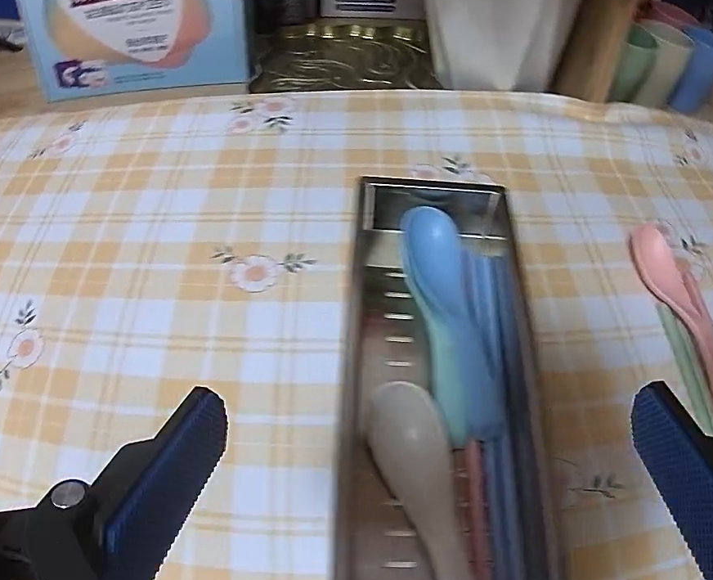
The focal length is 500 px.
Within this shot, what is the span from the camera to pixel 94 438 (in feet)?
0.813

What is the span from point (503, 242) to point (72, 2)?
0.503 metres

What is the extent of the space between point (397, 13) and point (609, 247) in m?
0.469

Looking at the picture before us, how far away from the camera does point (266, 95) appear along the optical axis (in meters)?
0.450

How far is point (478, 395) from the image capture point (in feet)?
0.803

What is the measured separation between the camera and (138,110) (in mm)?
440

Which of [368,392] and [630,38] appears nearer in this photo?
[368,392]

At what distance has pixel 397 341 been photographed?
290mm

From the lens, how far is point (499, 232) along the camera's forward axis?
29.8 centimetres

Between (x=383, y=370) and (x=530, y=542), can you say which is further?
(x=383, y=370)

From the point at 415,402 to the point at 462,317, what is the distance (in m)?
0.056

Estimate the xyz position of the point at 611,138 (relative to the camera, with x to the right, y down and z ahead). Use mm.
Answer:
(234, -139, 408)

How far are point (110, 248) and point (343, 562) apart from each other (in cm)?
26.5

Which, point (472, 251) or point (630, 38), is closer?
point (472, 251)

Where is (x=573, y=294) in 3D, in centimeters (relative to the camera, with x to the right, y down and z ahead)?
(14.2, 0.4, 31.0)

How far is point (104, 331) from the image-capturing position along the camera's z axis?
0.954 ft

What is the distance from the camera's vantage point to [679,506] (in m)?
0.077

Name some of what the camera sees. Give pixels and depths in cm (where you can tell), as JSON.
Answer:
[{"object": "blue spoon", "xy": [442, 290], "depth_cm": 28.8}, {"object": "steel tray", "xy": [360, 436]}]
